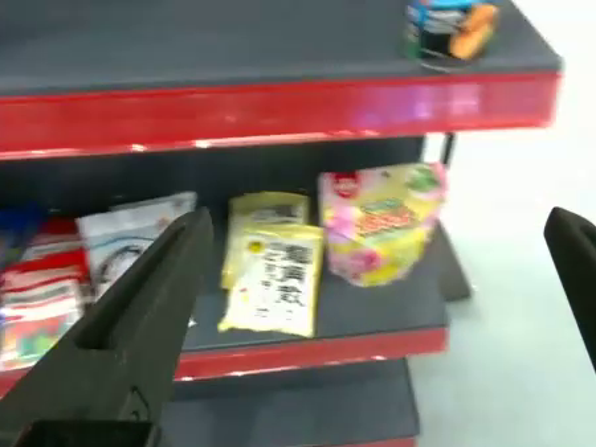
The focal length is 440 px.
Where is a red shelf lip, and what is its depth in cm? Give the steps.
Location: (1, 127)
Edges: (238, 85), (241, 145)
Apparent span = sqrt((241 - 238)^2 + (145 - 85)^2) = 60 px
Actual span: about 4.0 cm
Depth = focal length * actual span / apparent span = 440 * 4.0 / 60 = 29.3 cm
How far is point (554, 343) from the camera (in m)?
1.248
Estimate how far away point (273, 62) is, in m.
0.308
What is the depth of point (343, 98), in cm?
30.5
